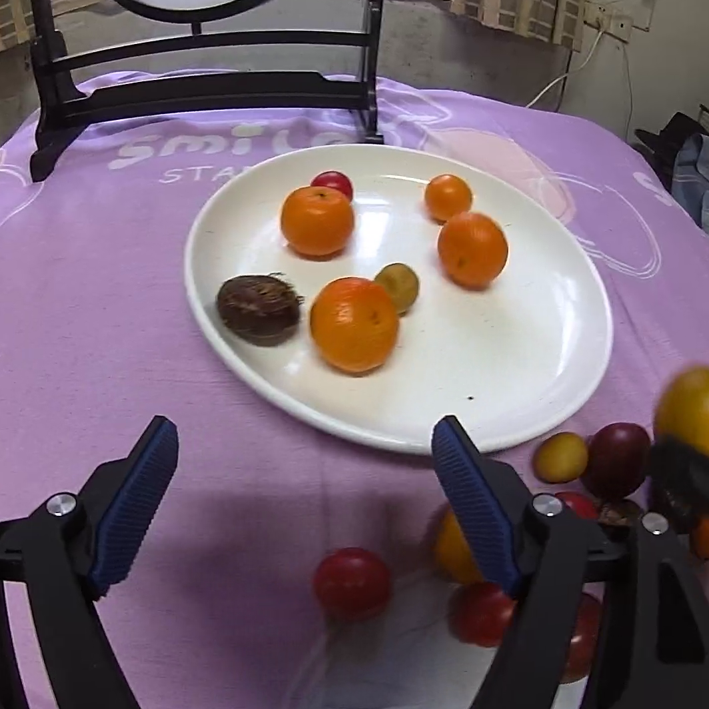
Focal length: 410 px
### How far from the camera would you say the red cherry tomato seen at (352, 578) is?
Close to 0.123 metres.

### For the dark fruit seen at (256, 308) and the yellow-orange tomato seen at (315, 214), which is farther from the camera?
Farther: the yellow-orange tomato

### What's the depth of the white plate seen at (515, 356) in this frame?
0.207 metres, roughly.

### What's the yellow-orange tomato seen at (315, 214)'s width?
About 0.044 metres.

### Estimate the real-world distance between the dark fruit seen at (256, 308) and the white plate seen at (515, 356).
Around 0.144 metres, point to point.

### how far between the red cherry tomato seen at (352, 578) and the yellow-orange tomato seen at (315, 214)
approx 0.187 metres

